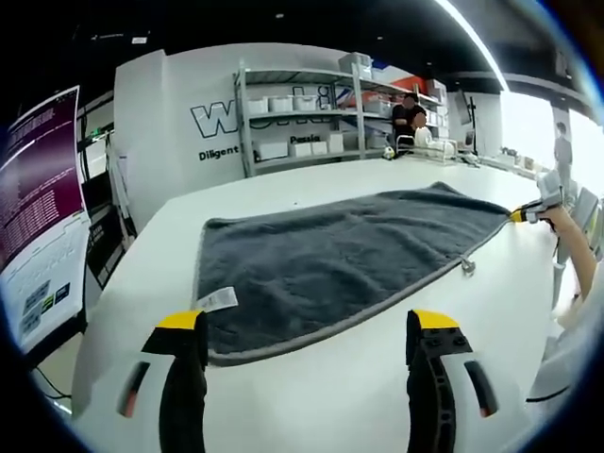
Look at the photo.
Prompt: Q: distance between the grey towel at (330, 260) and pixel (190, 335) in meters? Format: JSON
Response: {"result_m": 0.216}

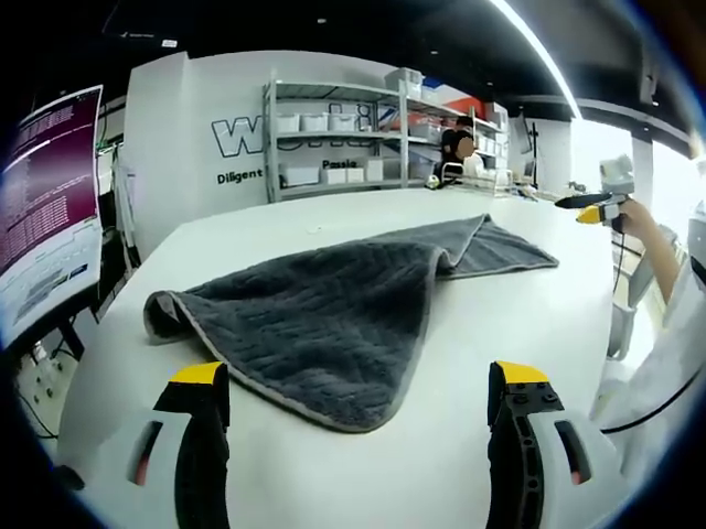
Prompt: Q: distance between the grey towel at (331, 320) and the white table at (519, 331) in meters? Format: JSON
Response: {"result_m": 0.200}

